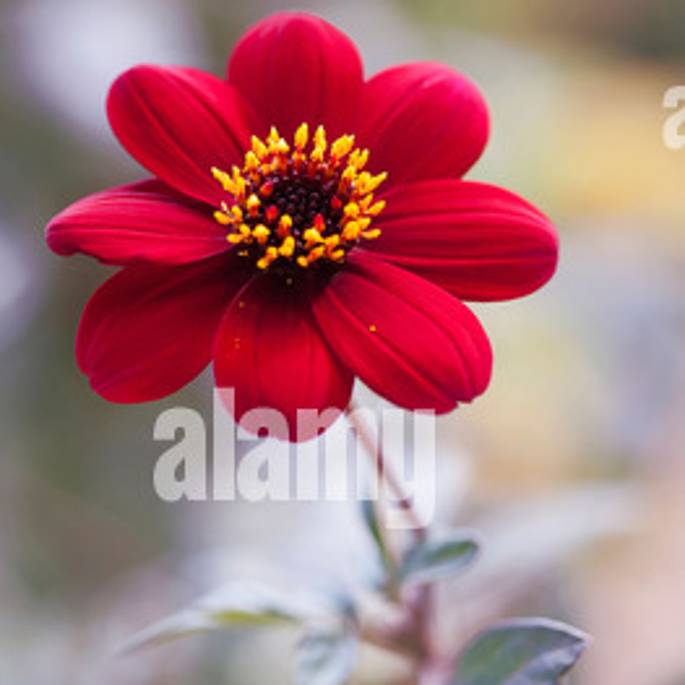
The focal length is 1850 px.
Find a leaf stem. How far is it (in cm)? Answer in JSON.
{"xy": [418, 530], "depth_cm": 27.1}
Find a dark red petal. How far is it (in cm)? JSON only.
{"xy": [467, 238], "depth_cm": 24.5}
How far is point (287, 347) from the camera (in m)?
0.239
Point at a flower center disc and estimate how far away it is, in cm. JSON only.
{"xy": [300, 201], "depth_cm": 26.0}
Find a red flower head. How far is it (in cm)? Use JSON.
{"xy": [298, 233], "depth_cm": 25.9}
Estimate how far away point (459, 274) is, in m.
0.246
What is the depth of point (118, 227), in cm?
24.0
